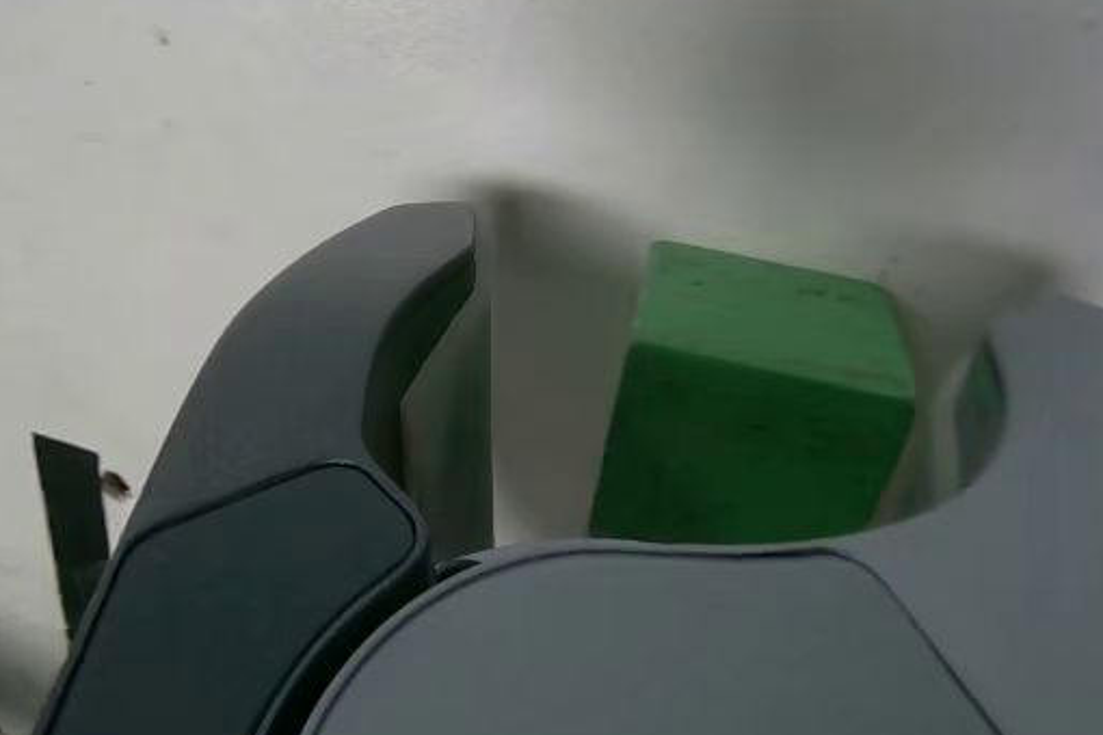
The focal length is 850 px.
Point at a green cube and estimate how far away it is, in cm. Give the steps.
Pixel: (764, 405)
Edges: (621, 386), (903, 442)
Size in the image = sqrt((903 - 621)**2 + (442 - 386)**2) = 288 px
Real size ~ 3.8 cm
Distance = focal length * real size / size in the image = 850 * 3.8 / 288 = 11.2 cm
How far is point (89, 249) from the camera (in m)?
0.189
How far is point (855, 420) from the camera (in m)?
0.111
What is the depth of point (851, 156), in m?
0.136
